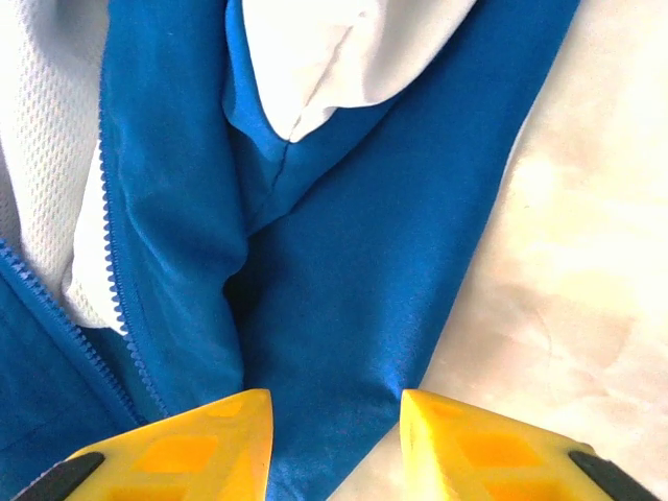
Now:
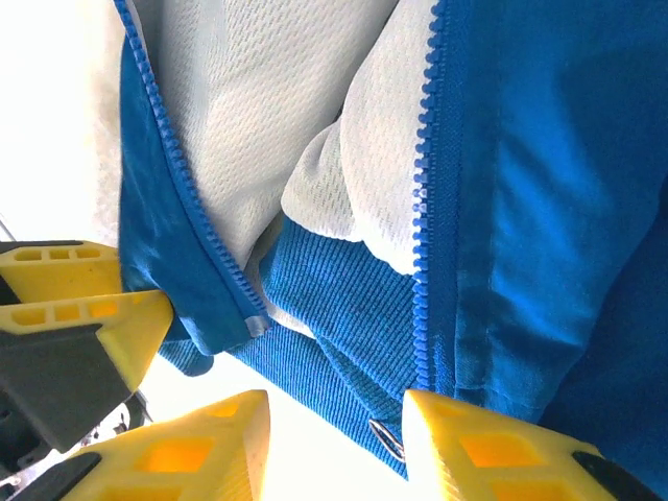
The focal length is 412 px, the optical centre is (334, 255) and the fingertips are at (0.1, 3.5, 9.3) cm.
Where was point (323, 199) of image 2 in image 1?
[79, 305]
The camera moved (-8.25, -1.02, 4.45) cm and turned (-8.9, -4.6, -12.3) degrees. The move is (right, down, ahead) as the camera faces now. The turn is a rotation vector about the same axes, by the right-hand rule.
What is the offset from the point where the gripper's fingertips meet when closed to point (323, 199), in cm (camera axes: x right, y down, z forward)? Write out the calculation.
Same point in image 1: (79, 305)
Lens distortion: small
Corrected for the turn = (79, 305) rotated by (8.9, 4.6, 12.3) degrees = (124, 191)
Parallax in x = 124 - 323 = -199 px
Pixels from centre = 124 - 334 = -210 px
Depth = (focal length · move right - pixels from centre · move ahead) / parallax = (412 · (-8.25) - (-210) · 4.45) / (-199) = (-3399 - (-934.5)) / (-199) = -2464.5 / (-199) = 12.4 cm
Right of the camera = (x - centre x) · depth / focal length = (323 - 334) · 12.4 / 412 = -0.3 cm
Down from the camera = (y - centre y) · depth / focal length = (199 - 255) · 12.4 / 412 = -1.7 cm
Offset = (right, down, depth) - fingertips = (-0.3, -1.7, 12.4) - (0.1, 3.5, 9.3) = (-0.4, -5.2, 3.1) cm
If I closed now, would that point be between the fingertips? no
